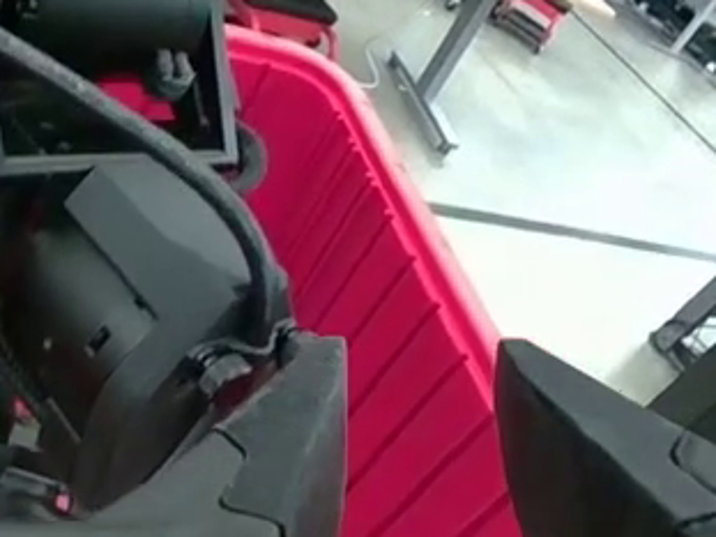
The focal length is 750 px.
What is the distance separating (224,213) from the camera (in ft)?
0.544

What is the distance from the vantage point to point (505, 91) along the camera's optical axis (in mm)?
3658

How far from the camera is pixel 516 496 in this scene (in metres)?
0.096

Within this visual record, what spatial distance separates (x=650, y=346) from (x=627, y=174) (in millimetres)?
1305

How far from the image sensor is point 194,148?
8.43 inches

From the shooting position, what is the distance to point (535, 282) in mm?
2503

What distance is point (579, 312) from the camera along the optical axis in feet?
8.197

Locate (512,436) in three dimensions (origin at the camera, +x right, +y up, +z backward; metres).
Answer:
(0.020, -0.021, -0.096)

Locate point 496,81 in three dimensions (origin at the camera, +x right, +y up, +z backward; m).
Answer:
(0.694, 0.940, -3.718)

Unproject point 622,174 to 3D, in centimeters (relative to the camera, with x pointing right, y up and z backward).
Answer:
(127.2, 45.7, -357.4)

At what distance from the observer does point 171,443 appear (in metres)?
0.177

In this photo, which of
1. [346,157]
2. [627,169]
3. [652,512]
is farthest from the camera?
[627,169]

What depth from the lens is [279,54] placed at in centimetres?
45.6

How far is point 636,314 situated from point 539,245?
1.365 feet

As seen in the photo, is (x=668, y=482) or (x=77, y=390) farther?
(x=77, y=390)

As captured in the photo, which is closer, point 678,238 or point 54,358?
point 54,358

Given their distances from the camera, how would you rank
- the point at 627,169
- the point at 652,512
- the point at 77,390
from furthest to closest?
the point at 627,169
the point at 77,390
the point at 652,512

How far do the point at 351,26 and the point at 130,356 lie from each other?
3.382 metres

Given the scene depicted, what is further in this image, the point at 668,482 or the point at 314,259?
the point at 314,259

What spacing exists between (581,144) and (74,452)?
3.671 m

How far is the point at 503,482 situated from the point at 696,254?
10.769 ft

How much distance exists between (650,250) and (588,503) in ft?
10.695

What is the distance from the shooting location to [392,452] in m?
0.391
